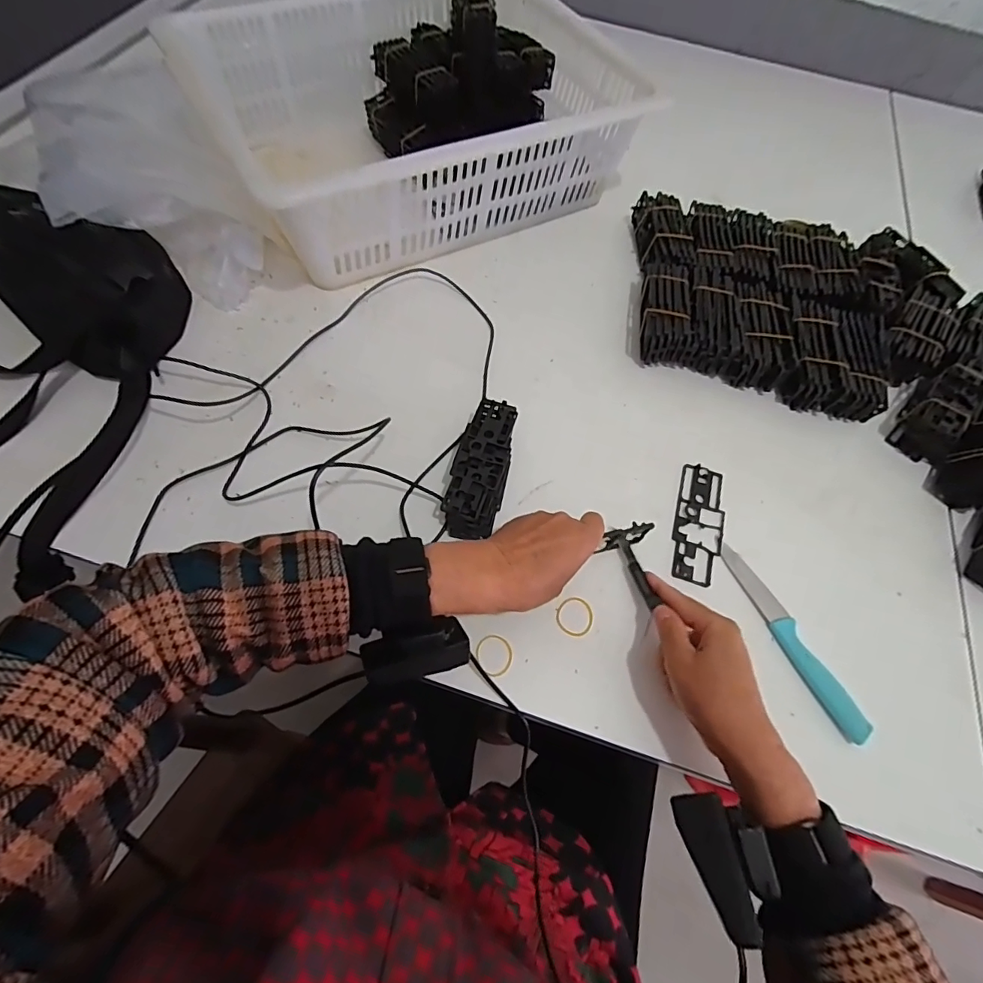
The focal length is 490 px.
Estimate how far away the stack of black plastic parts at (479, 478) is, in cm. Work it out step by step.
Edges: (496, 401), (462, 540)
Real span ≈ 13.2 cm
Span in the image = √((496 − 462)² + (540 − 401)²) = 143 px
Distance from the camera = focal length × real span / span in the image = 490 × 13.2 / 143 = 45.2 cm
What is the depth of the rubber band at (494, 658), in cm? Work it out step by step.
Edges: (482, 638), (507, 671)
Real span ≈ 3.3 cm
Span in the image = √((507 − 482)² + (671 − 638)²) = 41 px
Distance from the camera = focal length × real span / span in the image = 490 × 3.3 / 41 = 39.4 cm
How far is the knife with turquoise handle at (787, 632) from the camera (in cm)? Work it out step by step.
Edges: (722, 544), (865, 742)
Real span ≈ 20.7 cm
Span in the image = √((865 − 722)² + (742 − 544)²) = 244 px
Distance from the camera = focal length × real span / span in the image = 490 × 20.7 / 244 = 41.6 cm
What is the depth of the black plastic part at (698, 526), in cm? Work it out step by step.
Edges: (706, 468), (689, 583)
Real span ≈ 10.9 cm
Span in the image = √((706 − 689)² + (583 − 468)²) = 116 px
Distance from the camera = focal length × real span / span in the image = 490 × 10.9 / 116 = 46.0 cm
